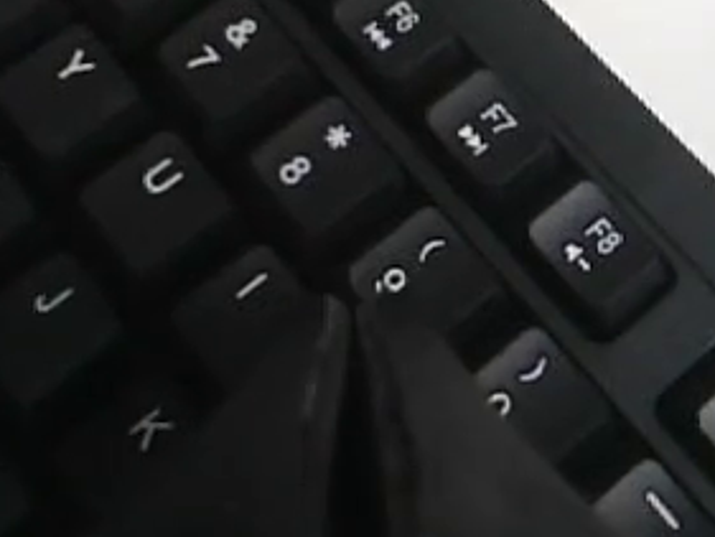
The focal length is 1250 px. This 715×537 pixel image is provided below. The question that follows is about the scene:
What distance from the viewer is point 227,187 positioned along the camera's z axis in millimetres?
159

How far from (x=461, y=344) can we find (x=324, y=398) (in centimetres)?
6.0

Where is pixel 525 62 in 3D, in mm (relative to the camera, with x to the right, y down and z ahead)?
(22, -27, 164)

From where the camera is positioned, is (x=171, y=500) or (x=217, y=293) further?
(x=217, y=293)

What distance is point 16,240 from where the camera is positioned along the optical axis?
0.15m

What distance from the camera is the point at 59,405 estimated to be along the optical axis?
0.493 ft

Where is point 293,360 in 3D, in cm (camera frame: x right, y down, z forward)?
(-0.5, 0.7, 10.2)

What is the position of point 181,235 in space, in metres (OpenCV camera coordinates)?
(-0.022, -0.004, 0.154)

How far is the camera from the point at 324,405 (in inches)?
3.74

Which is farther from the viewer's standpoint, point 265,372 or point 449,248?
point 449,248

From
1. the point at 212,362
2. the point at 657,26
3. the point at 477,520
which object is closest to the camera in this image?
the point at 477,520

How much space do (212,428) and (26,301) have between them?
0.07 meters

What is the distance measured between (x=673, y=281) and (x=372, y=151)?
0.04 meters

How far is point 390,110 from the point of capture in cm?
16.1

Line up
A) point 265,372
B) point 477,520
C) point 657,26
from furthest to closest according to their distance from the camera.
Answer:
point 657,26
point 265,372
point 477,520

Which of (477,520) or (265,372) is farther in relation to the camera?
(265,372)

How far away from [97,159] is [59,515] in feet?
0.14

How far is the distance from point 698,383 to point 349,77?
0.188 feet

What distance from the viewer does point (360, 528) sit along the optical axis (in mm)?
108

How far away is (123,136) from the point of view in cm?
15.9

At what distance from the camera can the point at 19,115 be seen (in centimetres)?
15.7

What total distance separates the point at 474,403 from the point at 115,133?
79mm

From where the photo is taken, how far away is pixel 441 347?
0.340ft
